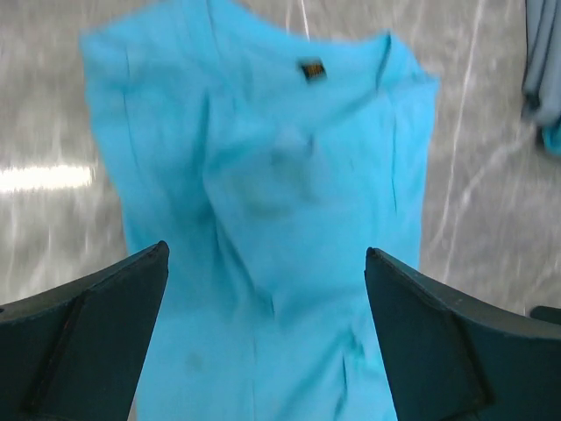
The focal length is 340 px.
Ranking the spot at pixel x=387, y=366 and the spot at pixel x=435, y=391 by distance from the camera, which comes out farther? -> the spot at pixel x=387, y=366
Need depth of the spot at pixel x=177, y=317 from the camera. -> approx. 24.2 centimetres
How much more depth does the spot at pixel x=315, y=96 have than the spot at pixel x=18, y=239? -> approx. 6.2 centimetres
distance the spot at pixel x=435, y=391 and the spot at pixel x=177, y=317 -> approx. 19.6 centimetres
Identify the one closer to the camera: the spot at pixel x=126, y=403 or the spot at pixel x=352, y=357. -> the spot at pixel x=126, y=403
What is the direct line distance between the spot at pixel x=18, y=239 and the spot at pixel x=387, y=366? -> approx. 21.3 centimetres
